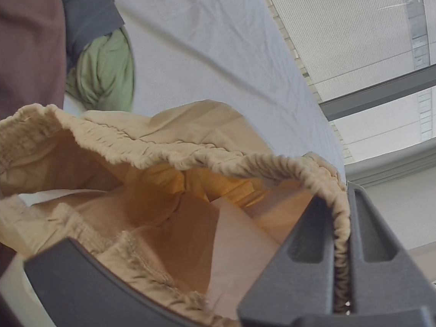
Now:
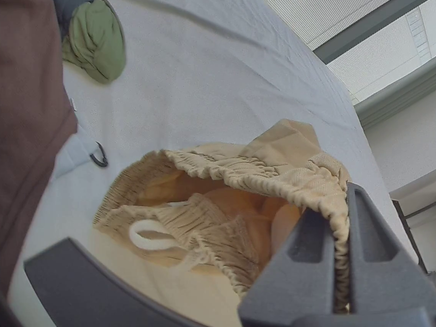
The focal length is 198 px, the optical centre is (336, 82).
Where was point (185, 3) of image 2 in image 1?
[210, 45]
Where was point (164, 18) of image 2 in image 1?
[183, 61]
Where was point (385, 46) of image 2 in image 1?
[390, 117]
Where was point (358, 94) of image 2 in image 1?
[351, 156]
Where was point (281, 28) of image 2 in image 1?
[295, 80]
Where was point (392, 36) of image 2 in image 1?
[400, 109]
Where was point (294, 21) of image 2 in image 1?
[309, 72]
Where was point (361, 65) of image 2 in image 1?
[362, 130]
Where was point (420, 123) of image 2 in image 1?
[406, 199]
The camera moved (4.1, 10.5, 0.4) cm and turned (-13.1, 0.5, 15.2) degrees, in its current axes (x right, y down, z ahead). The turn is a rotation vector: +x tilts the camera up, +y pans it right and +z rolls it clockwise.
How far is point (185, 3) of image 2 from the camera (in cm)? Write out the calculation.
Match in image 1: (210, 45)
Lens distortion: too large to triangulate
Depth by eye ≈ 42.5 cm
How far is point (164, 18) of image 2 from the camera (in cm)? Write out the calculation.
Match in image 1: (183, 61)
Lens distortion: too large to triangulate
Depth by eye ≈ 34.0 cm
